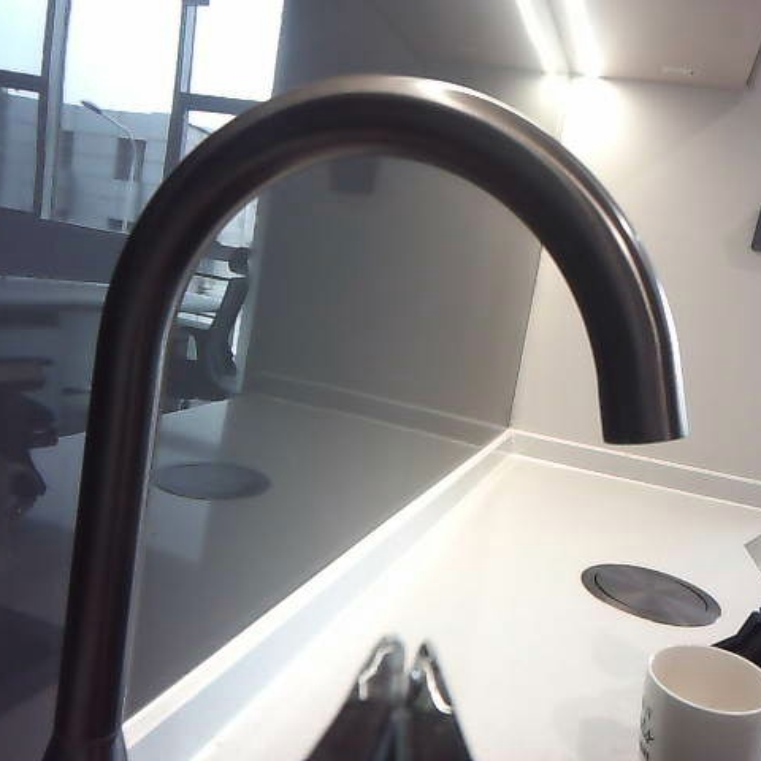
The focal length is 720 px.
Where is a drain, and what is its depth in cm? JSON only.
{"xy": [646, 593], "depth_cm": 86.7}
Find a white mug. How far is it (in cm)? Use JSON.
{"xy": [703, 730], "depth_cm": 47.0}
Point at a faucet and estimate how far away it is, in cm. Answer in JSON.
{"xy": [444, 126], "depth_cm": 20.6}
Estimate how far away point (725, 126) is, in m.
1.27
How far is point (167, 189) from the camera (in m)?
0.24
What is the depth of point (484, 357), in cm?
113.6
